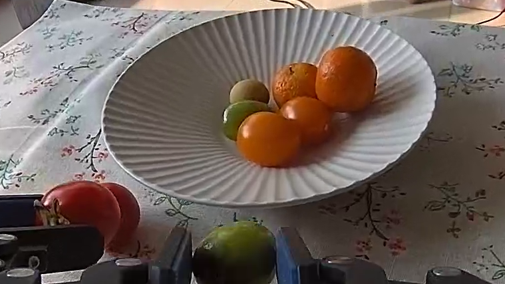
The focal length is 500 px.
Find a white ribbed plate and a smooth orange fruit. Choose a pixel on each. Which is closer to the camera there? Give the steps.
White ribbed plate: pixel (164, 106), depth ≈ 32.2 cm
Smooth orange fruit: pixel (344, 85), depth ≈ 28.2 cm
Comparison: 28.2 < 32.2
Closer to the camera: smooth orange fruit
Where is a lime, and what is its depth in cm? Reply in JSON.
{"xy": [234, 262], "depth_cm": 13.0}
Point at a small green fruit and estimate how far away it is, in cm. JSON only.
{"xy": [249, 88], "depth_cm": 32.0}
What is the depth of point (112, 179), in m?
0.311
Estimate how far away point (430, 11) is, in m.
1.082
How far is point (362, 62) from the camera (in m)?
0.282
